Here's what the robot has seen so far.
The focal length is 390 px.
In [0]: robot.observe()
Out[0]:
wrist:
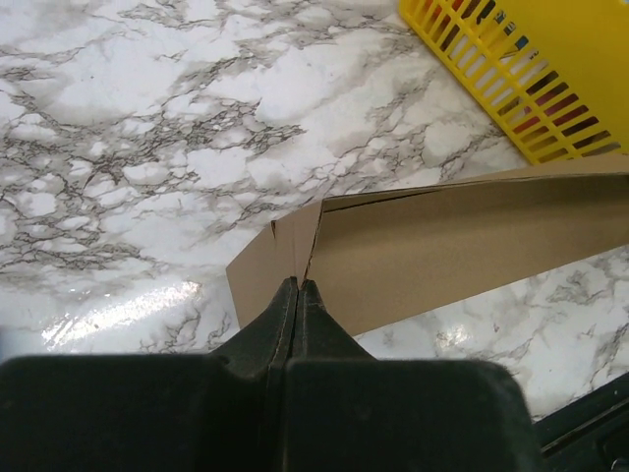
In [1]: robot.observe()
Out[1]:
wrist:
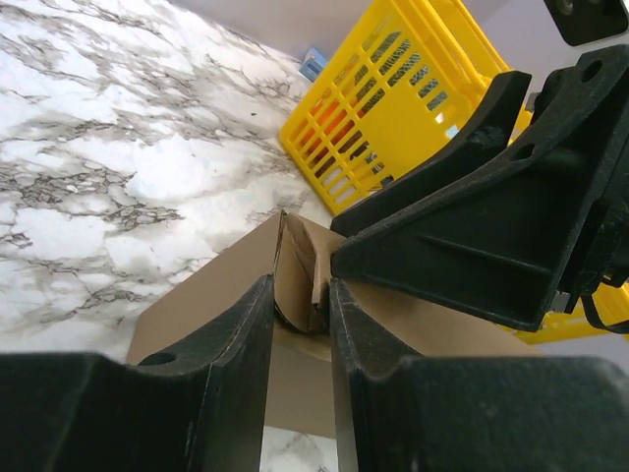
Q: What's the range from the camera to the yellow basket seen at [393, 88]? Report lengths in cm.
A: 39.7
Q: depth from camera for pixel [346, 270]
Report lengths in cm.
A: 15.5
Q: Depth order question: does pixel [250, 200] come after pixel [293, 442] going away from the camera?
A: yes
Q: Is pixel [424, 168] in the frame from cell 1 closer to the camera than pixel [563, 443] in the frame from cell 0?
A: yes
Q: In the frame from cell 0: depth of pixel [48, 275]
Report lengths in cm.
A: 32.6
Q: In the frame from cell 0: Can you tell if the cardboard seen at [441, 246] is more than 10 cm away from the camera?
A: yes
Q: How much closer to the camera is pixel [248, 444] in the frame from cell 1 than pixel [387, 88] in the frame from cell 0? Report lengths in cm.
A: 35.6
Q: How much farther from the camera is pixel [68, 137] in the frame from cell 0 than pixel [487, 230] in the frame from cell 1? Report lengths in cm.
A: 20.8
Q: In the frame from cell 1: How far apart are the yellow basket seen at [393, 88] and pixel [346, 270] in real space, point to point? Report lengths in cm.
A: 30.3
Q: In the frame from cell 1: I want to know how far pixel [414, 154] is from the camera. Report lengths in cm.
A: 41.5
